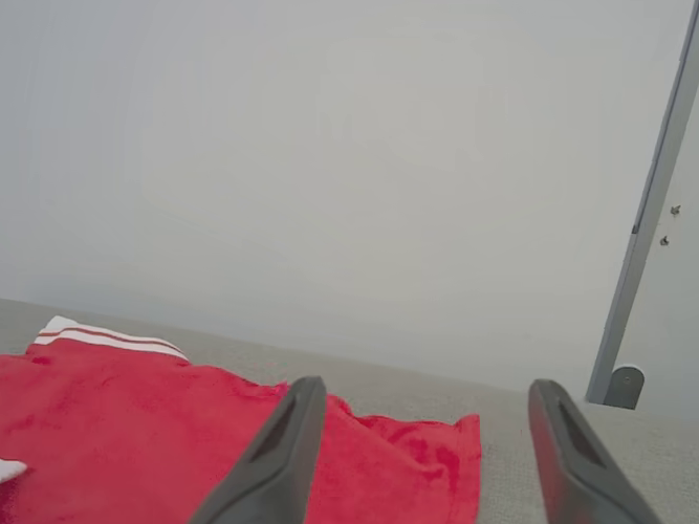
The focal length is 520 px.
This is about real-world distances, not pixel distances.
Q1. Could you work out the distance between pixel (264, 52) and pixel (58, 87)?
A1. 28.5 cm.

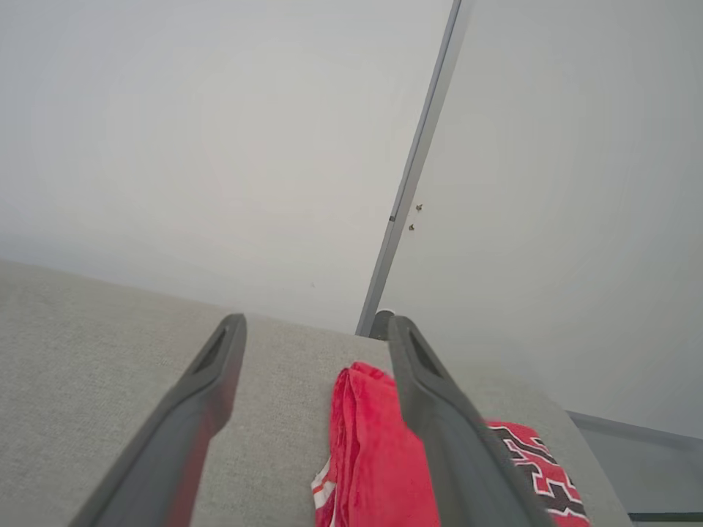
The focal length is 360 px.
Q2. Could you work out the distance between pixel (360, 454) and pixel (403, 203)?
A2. 40.5 cm.

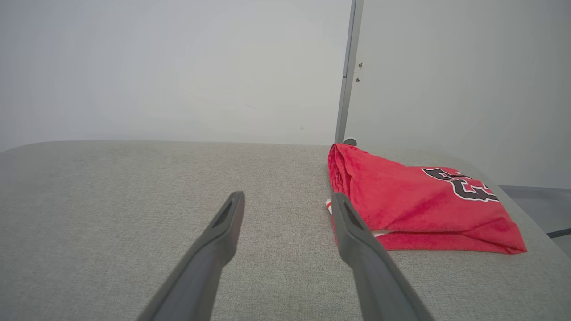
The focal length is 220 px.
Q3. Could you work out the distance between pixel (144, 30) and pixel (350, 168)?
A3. 59.6 cm.

